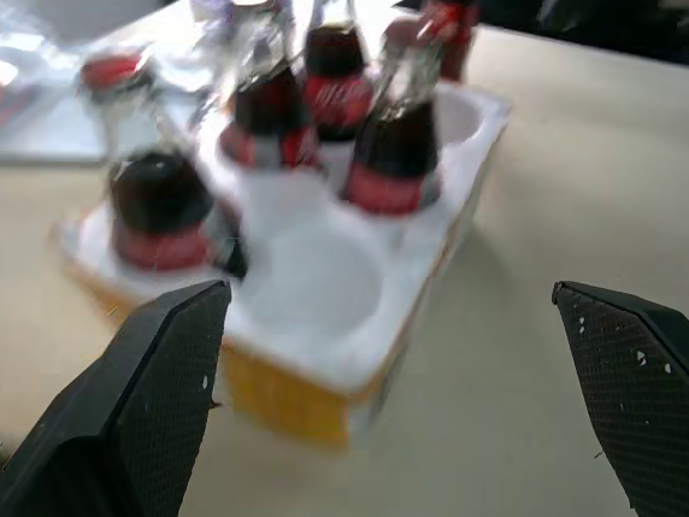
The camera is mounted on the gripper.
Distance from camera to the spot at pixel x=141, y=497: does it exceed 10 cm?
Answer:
No.
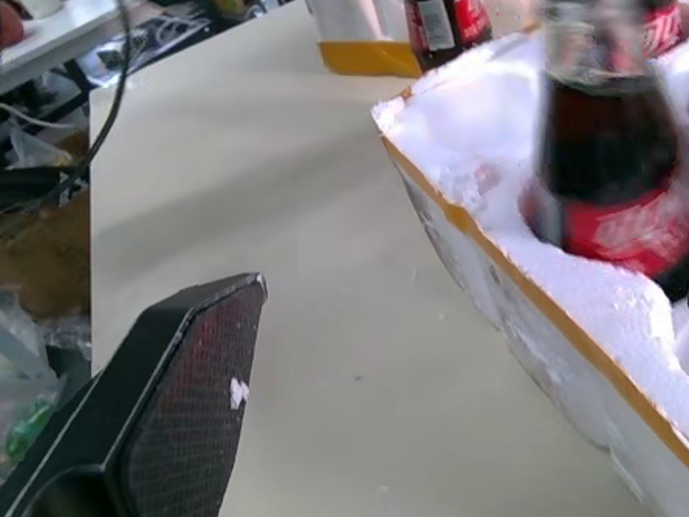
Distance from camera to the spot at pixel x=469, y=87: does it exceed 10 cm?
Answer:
Yes.
